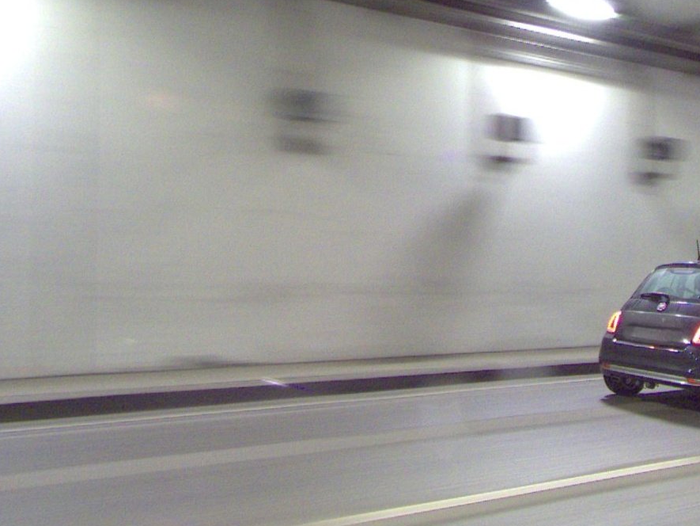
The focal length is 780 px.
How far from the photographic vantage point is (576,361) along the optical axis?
7.18 metres

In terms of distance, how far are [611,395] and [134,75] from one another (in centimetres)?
591

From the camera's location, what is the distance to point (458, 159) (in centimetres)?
1063

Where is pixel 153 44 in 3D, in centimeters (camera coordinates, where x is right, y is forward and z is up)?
(-215, 863, 230)

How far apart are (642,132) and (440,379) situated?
6012 millimetres

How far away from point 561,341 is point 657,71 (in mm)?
7035

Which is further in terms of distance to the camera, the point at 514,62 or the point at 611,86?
the point at 611,86

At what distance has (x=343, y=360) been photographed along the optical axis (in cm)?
840

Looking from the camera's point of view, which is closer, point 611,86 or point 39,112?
point 39,112

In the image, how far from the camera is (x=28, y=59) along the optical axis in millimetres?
8072

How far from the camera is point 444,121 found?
1053 cm

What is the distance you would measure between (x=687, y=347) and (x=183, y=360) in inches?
198

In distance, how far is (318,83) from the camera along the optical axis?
29.8ft

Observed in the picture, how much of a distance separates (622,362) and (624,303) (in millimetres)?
545

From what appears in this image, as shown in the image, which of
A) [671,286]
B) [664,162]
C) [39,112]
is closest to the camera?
[671,286]

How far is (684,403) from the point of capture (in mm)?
7040

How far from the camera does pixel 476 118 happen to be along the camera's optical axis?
423 inches

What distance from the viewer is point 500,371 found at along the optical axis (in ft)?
28.5

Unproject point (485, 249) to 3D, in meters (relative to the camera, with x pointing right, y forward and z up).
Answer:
(1.92, 10.90, 0.19)

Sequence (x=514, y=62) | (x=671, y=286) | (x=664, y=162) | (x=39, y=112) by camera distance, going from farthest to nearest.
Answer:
(x=664, y=162), (x=514, y=62), (x=39, y=112), (x=671, y=286)

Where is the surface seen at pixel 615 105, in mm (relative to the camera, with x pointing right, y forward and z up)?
(4202, 12069, 2380)

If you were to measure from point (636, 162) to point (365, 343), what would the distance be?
18.6 ft

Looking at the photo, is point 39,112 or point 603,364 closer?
point 603,364
